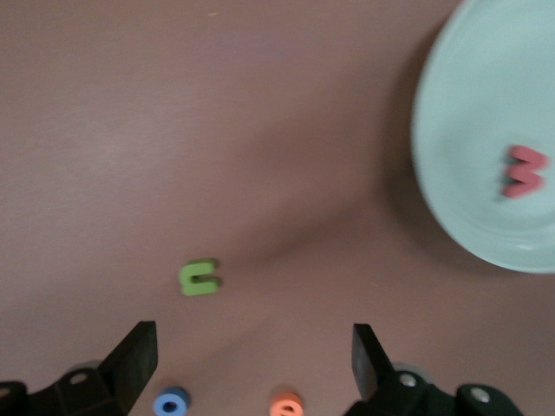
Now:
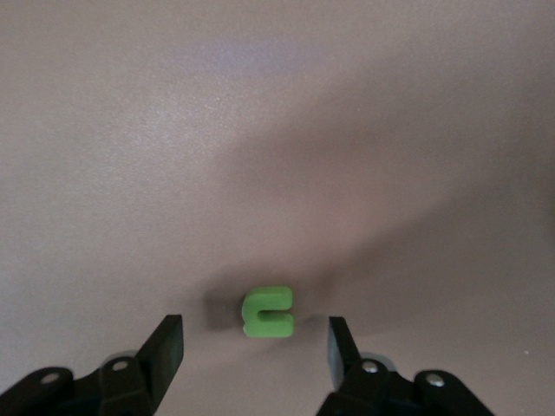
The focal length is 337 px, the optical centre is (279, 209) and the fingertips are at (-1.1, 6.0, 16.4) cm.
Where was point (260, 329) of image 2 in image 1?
[193, 289]
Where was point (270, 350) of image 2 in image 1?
[201, 303]
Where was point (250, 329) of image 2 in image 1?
[185, 290]
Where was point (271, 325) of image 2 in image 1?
[201, 286]
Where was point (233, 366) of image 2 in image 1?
[177, 318]
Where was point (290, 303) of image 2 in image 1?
[212, 269]
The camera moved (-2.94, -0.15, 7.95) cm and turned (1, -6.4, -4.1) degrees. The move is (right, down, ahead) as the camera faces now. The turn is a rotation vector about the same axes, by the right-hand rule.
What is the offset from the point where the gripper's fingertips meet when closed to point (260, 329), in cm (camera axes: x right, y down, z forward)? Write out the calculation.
In image 1: (193, 289)
Lens distortion: small
With the camera's turn undone = (193, 289) rotated by (-1, 6.4, 4.1) degrees = (226, 288)
Parallax in y = 288 - 329 = -41 px
Pixels from centre = 288 - 209 = 79 px
Depth = (focal length * move down - pixels from centre * move ahead) / parallax = (337 * (-0.15) - 79 * 7.95) / (-41) = (-50.55 - 628.05) / (-41) = -678.6 / (-41) = 16.6 cm
Right of the camera = (x - centre x) * depth / focal length = (260 - 279) * 16.6 / 337 = -0.9 cm
Down from the camera = (y - centre y) * depth / focal length = (329 - 209) * 16.6 / 337 = 5.9 cm
Offset = (right, down, depth) - fingertips = (-0.9, 5.9, 16.6) - (-1.1, 6.0, 16.4) = (0.2, -0.1, 0.2) cm
Would the fingertips close on that exact spot? yes
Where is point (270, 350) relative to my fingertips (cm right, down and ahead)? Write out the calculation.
In image 1: (201, 303)
Lens distortion: small
With the camera's turn undone = (201, 303) rotated by (-1, 6.4, 4.1) degrees = (233, 303)
Parallax in y = 303 - 350 = -47 px
Pixels from centre = 303 - 209 = 94 px
Depth = (focal length * move down - pixels from centre * move ahead) / parallax = (337 * (-0.15) - 94 * 7.95) / (-47) = (-50.55 - 747.3) / (-47) = -797.85 / (-47) = 17.0 cm
Right of the camera = (x - centre x) * depth / focal length = (270 - 279) * 17.0 / 337 = -0.5 cm
Down from the camera = (y - centre y) * depth / focal length = (350 - 209) * 17.0 / 337 = 7.1 cm
Offset = (right, down, depth) - fingertips = (-0.5, 7.1, 17.0) - (-1.1, 6.0, 16.4) = (0.6, 1.1, 0.6) cm
Would the fingertips close on that exact spot? maybe
